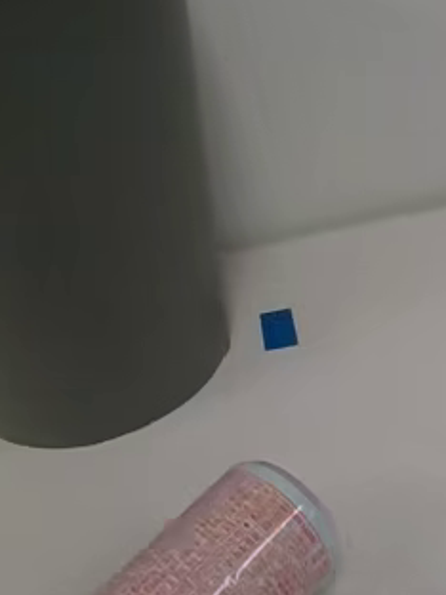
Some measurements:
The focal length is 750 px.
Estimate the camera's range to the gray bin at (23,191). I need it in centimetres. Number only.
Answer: 29.8
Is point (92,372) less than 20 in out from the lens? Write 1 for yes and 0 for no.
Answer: 1
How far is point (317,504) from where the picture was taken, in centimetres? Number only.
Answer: 26.2
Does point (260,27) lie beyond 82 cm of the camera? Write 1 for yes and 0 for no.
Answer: 0
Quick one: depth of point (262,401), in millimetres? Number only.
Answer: 382
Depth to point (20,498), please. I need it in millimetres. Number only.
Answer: 354
